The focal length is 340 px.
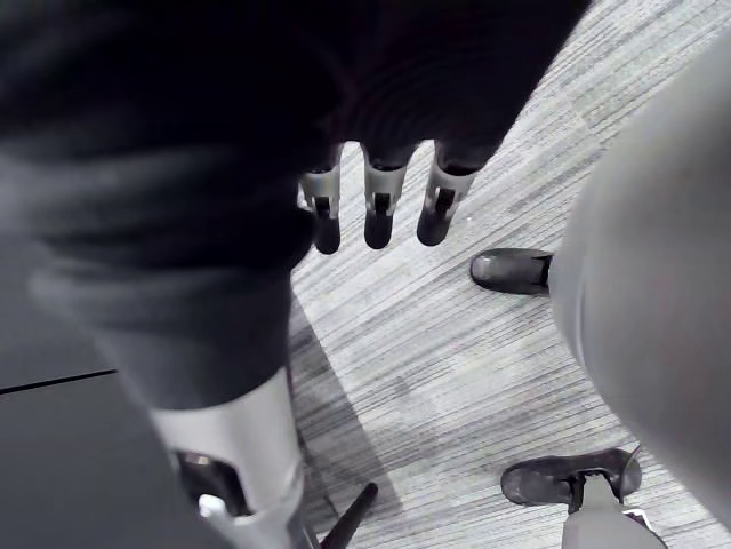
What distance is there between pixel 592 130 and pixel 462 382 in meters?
0.45

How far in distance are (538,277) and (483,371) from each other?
182 millimetres

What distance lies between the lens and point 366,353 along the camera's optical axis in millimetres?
692

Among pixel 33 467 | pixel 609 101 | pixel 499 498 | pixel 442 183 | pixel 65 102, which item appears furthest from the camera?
pixel 499 498

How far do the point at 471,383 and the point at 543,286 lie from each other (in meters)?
0.20

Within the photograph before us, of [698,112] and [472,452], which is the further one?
[472,452]

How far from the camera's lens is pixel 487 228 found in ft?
1.91

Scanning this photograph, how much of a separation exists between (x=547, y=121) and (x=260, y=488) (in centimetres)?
64.1

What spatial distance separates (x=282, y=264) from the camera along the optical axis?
63 millimetres

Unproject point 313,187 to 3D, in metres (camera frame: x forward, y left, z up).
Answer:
(0.117, 0.015, 0.035)

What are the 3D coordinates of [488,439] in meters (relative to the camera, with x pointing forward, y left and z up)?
(0.590, -0.226, -0.259)

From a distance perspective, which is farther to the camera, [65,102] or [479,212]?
[479,212]

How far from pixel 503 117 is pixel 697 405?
0.14 m

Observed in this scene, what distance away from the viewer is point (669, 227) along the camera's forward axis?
0.475 ft

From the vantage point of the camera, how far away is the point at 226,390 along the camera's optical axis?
0.07 metres

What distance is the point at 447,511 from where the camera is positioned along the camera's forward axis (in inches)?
24.55

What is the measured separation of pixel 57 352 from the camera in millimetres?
344

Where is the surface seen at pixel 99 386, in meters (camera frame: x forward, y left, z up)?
(0.360, 0.272, -0.102)

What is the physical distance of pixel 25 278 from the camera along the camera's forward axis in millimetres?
354

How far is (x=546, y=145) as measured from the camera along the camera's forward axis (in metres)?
0.54

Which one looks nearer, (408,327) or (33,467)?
(33,467)

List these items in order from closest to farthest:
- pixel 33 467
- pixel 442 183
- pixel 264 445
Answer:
pixel 264 445, pixel 442 183, pixel 33 467

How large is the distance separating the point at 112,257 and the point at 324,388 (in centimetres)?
72.1
